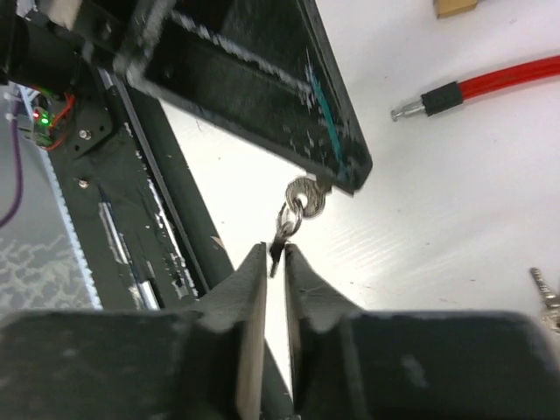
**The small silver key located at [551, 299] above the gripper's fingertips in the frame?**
No.

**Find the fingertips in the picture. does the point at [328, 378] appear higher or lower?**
Lower.

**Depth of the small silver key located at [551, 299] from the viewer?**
8.9 inches.

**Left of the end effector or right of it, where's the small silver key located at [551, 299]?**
Right.

